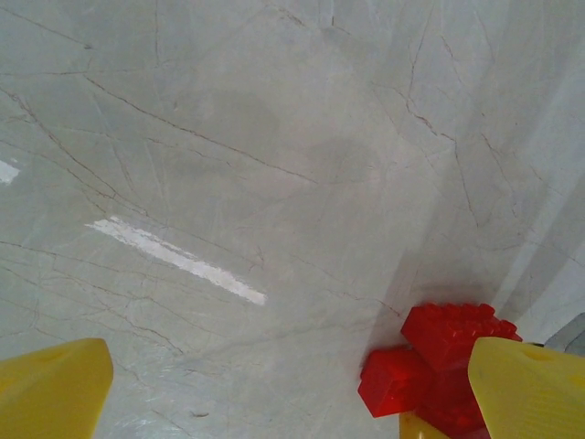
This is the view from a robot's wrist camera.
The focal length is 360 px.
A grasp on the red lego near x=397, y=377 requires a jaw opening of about 4 centimetres.
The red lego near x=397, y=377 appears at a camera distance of 20 centimetres.
